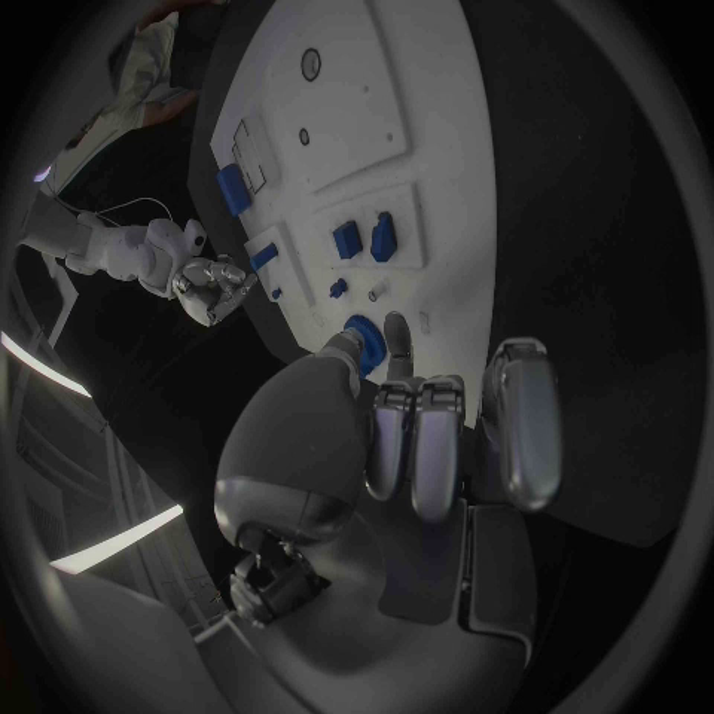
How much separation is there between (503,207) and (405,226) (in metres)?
0.07

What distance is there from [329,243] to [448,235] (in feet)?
0.38

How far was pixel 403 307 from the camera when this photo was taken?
0.18m

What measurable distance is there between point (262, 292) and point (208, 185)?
0.25m

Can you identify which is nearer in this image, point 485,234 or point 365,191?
point 485,234

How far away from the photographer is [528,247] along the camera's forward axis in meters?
0.09

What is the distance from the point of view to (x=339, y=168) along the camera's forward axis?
0.13 metres

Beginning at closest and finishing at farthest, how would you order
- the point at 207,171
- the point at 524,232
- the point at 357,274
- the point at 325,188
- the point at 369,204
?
the point at 524,232, the point at 369,204, the point at 325,188, the point at 357,274, the point at 207,171

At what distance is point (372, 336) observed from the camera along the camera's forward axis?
22.4 cm

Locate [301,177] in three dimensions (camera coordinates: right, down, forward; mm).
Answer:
(-58, -143, 167)

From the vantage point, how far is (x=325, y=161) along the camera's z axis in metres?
0.13

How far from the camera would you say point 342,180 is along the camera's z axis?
145 mm

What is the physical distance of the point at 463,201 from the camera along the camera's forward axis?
102mm

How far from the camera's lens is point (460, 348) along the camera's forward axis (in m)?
0.17

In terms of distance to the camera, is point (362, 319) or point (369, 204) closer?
point (369, 204)

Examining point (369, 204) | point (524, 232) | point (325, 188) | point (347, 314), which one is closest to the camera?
point (524, 232)

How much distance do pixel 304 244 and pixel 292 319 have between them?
168 millimetres

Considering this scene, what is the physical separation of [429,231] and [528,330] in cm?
9.2

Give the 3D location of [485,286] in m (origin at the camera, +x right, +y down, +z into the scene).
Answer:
(0.087, -0.040, 0.122)

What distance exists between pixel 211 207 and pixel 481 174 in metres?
0.55

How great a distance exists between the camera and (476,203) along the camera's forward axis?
3.82 inches

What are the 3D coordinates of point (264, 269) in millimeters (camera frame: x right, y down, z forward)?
(-162, -119, 309)

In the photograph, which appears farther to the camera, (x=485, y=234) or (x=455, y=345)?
(x=455, y=345)
